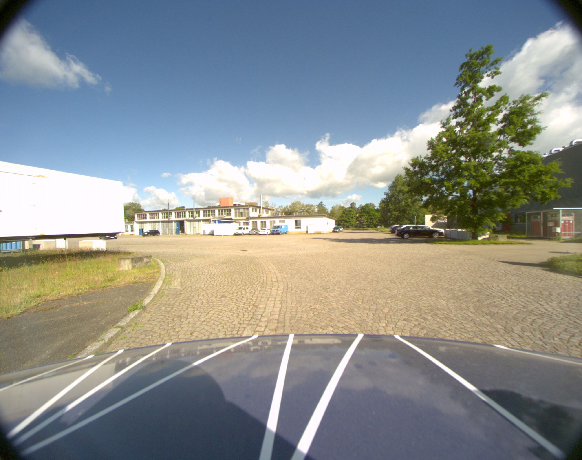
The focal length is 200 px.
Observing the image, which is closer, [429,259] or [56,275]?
[56,275]

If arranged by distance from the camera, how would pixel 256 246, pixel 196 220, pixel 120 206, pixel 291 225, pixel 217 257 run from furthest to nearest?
pixel 196 220 > pixel 291 225 > pixel 256 246 > pixel 217 257 > pixel 120 206

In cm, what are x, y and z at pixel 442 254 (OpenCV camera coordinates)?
(772, 113, 1052)

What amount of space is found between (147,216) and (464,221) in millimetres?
74000

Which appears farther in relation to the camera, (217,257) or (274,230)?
(274,230)

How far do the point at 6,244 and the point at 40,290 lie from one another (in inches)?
165

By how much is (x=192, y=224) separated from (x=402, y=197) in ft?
173

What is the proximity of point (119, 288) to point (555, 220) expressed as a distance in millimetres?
25707

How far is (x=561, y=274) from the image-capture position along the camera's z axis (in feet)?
18.9

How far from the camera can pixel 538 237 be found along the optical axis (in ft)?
55.0

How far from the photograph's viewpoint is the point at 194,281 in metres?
6.79

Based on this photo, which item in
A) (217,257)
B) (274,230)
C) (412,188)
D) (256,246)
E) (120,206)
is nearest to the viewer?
(120,206)

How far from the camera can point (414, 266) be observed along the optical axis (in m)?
7.57

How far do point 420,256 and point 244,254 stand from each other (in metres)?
10.5

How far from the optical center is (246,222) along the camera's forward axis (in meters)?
52.5

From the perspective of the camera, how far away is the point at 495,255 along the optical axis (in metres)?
9.38

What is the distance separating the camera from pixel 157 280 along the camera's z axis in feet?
21.7

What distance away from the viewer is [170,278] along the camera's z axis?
23.3 ft

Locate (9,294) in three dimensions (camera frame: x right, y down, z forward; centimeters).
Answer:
(-698, 154, 504)

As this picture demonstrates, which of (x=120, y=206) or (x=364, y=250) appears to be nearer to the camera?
(x=120, y=206)

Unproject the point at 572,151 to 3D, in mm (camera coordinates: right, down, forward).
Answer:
(27371, -7835, 19949)

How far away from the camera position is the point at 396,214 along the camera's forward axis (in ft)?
134

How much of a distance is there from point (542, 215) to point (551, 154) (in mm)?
12451
